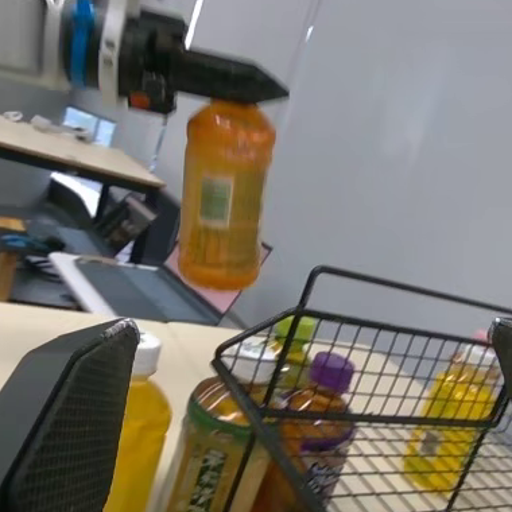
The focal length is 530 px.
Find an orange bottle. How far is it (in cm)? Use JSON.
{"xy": [231, 136], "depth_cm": 30.8}
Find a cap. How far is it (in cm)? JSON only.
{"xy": [333, 371], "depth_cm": 35.9}
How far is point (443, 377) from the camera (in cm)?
53.0
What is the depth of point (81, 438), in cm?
7.4
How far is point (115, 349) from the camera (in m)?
0.089
